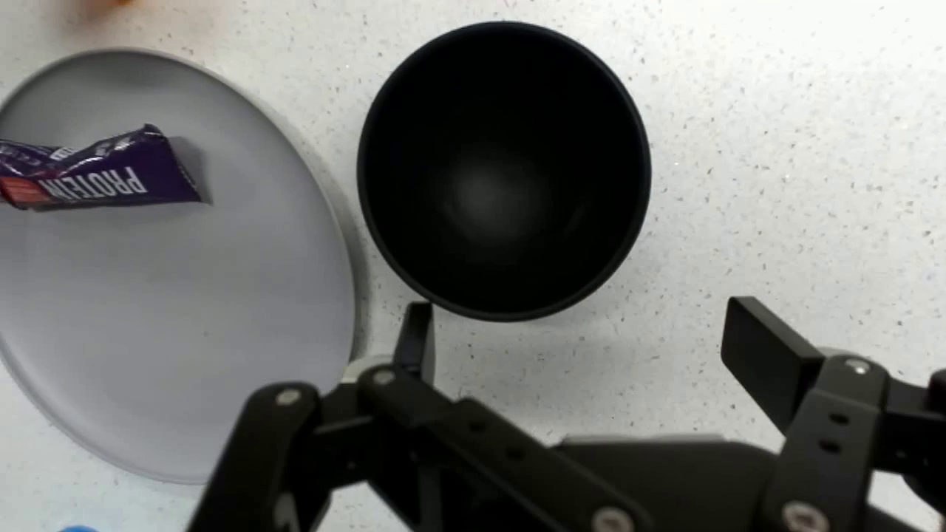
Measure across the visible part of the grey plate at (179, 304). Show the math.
Actual size ≈ 26.2 cm
Edges: (177, 60), (177, 481)
Apparent size = 481 - 60 = 421 px
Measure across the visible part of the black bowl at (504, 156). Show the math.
Actual size ≈ 12.1 cm
Edges: (358, 171), (650, 171)
Apparent size = 650 - 358 = 292 px
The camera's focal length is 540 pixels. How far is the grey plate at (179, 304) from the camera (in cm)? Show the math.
Distance from the camera = focal length × actual size / apparent size = 540 × 26.2 / 421 = 33.6 cm
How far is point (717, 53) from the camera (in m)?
0.25
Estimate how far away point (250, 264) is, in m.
0.32
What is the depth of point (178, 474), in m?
0.35
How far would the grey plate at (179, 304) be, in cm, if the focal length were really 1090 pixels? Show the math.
Distance from the camera = focal length × actual size / apparent size = 1090 × 26.2 / 421 = 67.8 cm
